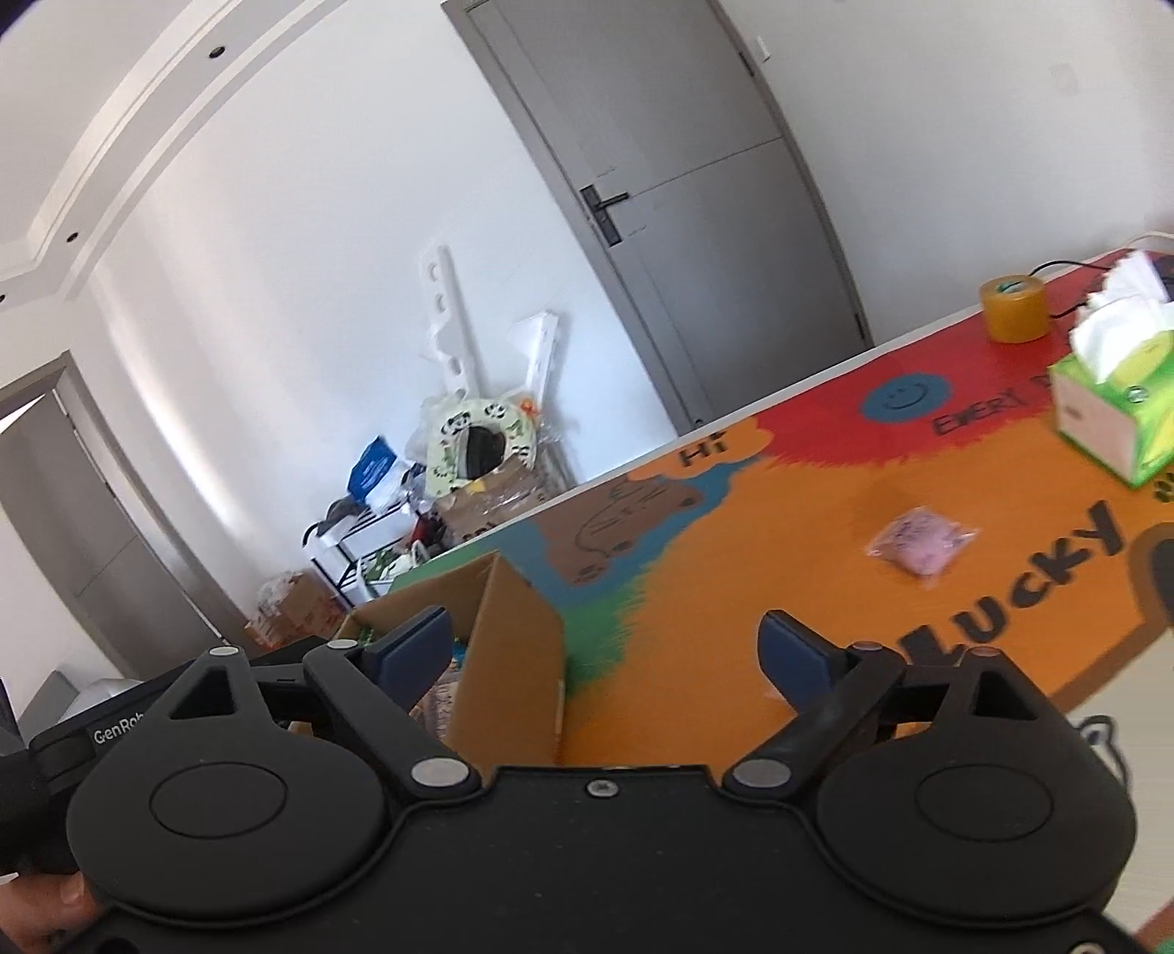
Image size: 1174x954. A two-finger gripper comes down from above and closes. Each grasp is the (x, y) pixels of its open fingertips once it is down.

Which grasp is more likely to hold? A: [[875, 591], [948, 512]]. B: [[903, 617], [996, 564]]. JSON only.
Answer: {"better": "A", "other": "misses"}

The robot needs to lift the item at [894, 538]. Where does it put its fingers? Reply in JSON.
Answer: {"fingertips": [[881, 596], [943, 510]]}

